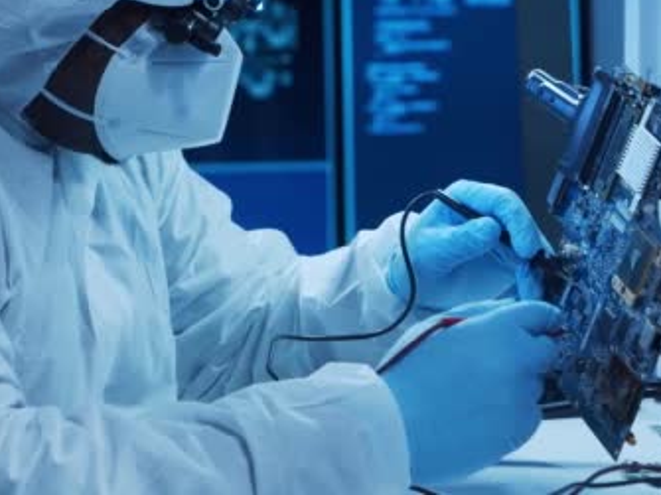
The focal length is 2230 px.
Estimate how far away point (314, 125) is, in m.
2.877
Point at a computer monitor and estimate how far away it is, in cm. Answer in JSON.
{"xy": [437, 16], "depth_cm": 289.0}
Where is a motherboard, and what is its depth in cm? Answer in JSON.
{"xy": [622, 239], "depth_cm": 148.5}
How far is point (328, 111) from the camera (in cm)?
287.3
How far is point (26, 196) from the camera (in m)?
1.569
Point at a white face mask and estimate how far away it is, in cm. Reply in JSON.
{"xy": [162, 95], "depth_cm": 156.6}
